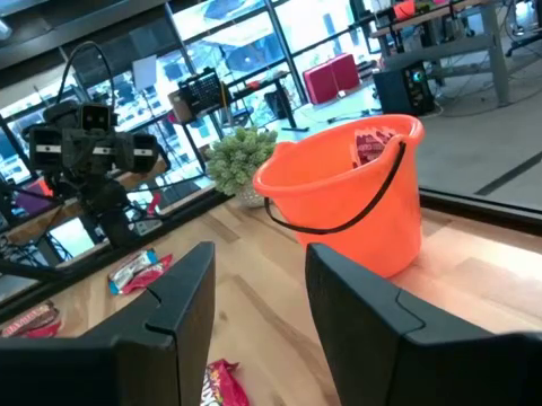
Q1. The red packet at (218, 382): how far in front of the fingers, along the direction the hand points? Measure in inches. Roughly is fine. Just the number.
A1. 5

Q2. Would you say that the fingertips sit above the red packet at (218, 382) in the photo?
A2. yes

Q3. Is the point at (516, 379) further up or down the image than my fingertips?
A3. down

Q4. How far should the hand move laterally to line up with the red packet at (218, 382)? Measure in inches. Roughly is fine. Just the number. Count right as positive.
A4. -1

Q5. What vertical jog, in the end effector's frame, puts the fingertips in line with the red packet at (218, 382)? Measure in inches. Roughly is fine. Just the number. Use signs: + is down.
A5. 8

